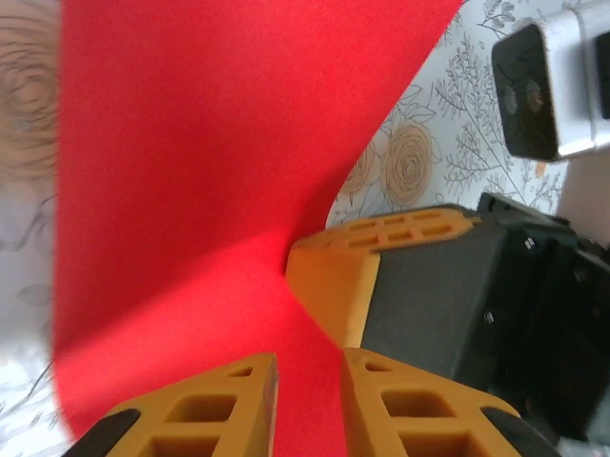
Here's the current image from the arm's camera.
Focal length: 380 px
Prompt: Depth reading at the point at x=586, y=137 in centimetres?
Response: ~10.2 centimeters

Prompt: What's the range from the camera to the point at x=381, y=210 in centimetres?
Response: ~17.2 centimeters

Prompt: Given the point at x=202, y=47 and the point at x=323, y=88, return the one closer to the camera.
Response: the point at x=202, y=47

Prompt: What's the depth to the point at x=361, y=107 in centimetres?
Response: ~15.0 centimeters

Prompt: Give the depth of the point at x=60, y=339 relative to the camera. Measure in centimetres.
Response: ~9.7 centimeters

